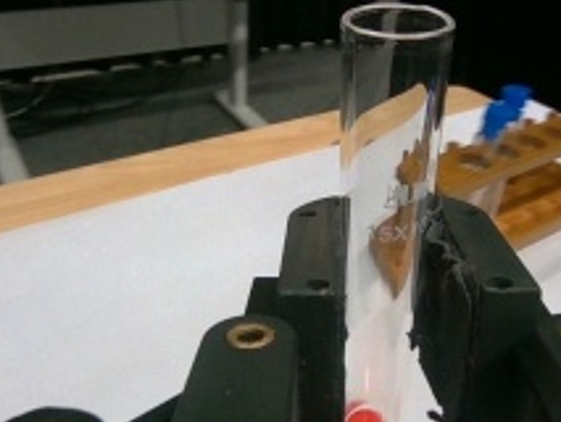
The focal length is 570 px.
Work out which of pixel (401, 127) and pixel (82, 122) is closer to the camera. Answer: Pixel (401, 127).
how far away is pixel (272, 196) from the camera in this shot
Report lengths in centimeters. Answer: ~46.8 cm.
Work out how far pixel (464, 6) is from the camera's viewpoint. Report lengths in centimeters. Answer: ~137.0 cm.
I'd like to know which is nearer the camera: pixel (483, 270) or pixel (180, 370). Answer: Pixel (483, 270).
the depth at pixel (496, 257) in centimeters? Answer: ~8.0 cm.
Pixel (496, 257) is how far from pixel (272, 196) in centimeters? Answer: ~39.0 cm.
